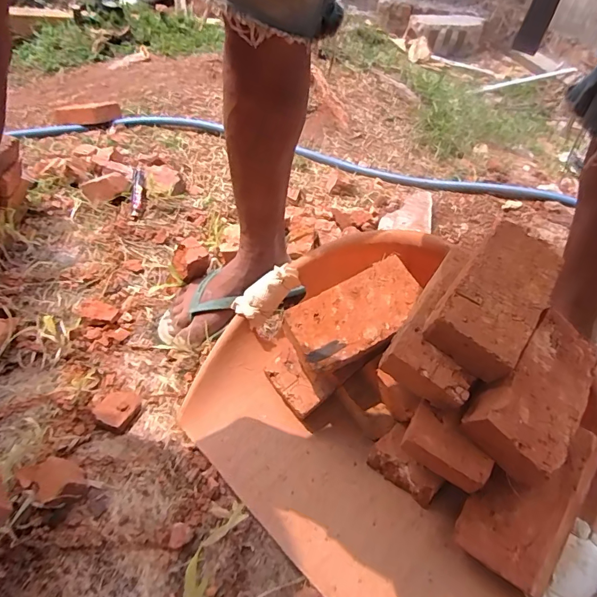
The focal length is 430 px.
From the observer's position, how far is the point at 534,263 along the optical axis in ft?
1.341

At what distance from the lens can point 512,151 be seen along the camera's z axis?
107.7 cm

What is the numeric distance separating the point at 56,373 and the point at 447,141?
93.5 centimetres

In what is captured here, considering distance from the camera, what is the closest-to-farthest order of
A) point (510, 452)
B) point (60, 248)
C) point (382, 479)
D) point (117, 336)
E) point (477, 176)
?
point (510, 452) < point (382, 479) < point (117, 336) < point (60, 248) < point (477, 176)

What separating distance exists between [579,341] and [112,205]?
0.804 m

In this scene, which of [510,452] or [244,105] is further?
[244,105]

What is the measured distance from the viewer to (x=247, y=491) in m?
0.489

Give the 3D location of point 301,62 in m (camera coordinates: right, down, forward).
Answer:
(0.003, -0.257, 0.450)

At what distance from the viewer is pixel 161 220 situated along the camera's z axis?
82.3 centimetres

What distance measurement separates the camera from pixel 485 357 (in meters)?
0.363

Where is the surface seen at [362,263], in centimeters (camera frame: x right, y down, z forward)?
(8.3, -4.6, 54.1)

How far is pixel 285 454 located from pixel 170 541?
0.144 m

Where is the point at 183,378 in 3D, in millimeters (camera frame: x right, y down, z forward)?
(-153, 107, 593)

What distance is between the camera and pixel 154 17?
5.696 feet

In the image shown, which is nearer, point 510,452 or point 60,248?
point 510,452

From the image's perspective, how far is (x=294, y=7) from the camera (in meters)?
0.383

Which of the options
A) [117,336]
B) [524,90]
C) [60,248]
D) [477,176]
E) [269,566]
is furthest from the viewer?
[524,90]

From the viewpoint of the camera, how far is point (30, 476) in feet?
1.543

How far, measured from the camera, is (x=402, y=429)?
49.6cm

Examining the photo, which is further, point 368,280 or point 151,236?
point 151,236

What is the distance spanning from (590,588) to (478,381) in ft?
0.660

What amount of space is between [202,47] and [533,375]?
5.641 ft

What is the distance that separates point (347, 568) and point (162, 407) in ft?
0.941
